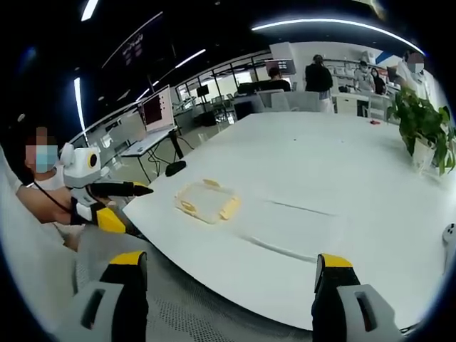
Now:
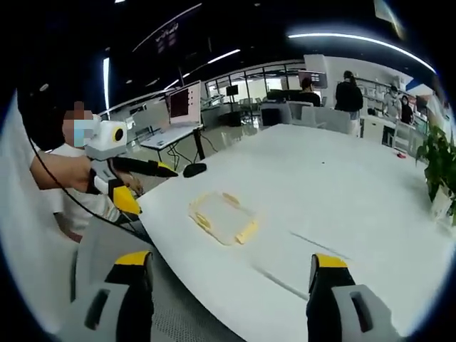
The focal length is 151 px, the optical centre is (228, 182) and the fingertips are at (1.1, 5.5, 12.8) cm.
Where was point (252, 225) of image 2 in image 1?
[234, 202]
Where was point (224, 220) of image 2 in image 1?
[208, 203]
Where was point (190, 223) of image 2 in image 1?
[177, 212]
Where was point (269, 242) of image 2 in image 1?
[252, 213]
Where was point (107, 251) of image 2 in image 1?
[105, 247]
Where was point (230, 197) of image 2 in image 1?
[210, 181]
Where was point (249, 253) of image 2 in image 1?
[234, 226]
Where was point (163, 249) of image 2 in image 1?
[155, 240]
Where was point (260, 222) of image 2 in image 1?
[241, 198]
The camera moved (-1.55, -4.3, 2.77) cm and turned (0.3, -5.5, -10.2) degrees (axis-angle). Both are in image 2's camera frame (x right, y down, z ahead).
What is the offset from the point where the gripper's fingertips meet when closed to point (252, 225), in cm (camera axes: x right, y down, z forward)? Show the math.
Same point in image 1: (234, 202)
Lens distortion: too large to triangulate
Depth by eye ≈ 32.7 cm
Right of the camera ≈ 5.3 cm
Down from the camera ≈ 9.8 cm
Offset = (right, down, depth) - fingertips = (5.3, 9.8, 32.7) - (1.1, 5.5, 12.8) = (4.2, 4.3, 19.9) cm
Is that point where the fingertips would close? no
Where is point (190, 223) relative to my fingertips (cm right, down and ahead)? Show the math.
Same point in image 1: (177, 212)
Lens distortion: small
With the camera's turn undone = (177, 212) rotated by (-0.3, 5.5, 10.2) degrees = (188, 204)
Disparity in y = 204 - 223 = -19 px
Pixels from centre = 204 - 182 = 22 px
Depth = (focal length * move down - pixels from centre * move ahead) / disparity = (151 * (-4.3) - 22 * 2.77) / (-19) = (-649.3 - 60.94) / (-19) = -710.24 / (-19) = 37.4 cm
Right of the camera ≈ -10.0 cm
Down from the camera ≈ 10.7 cm
Offset = (right, down, depth) - fingertips = (-10.0, 10.7, 37.4) - (1.1, 5.5, 12.8) = (-11.1, 5.2, 24.6) cm
Is that point where the fingertips would close? no
